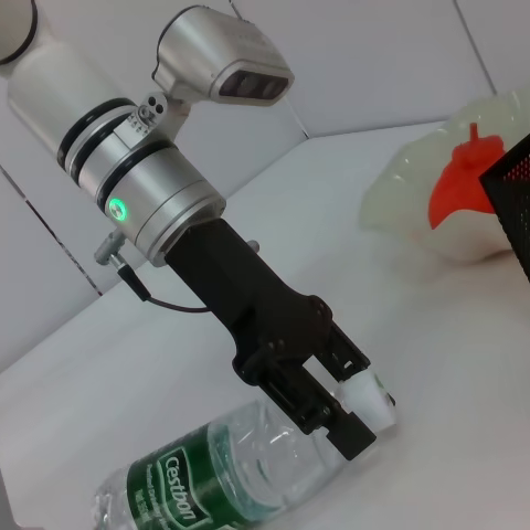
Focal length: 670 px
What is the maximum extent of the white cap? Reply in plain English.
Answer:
Best guess, 0.031m.
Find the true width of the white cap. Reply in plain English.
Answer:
0.020m wide.
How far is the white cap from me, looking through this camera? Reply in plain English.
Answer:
It's about 0.350m away.
